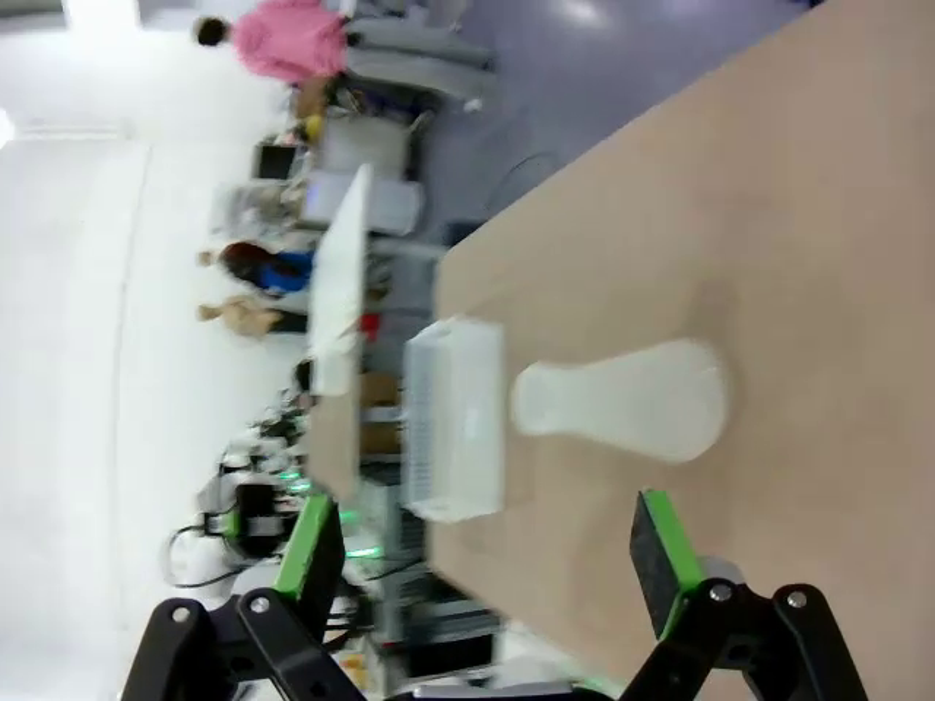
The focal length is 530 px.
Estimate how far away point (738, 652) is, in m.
0.085
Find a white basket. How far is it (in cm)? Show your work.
Pixel: (472, 390)
Endpoints: (454, 317), (454, 520)
Span in the image = 520 - 317 = 203 px
True span ≈ 28.2 cm
Distance from the camera = focal length × true span / span in the image = 530 × 28.2 / 203 = 73.6 cm
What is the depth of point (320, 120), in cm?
338.3
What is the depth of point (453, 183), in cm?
326.5
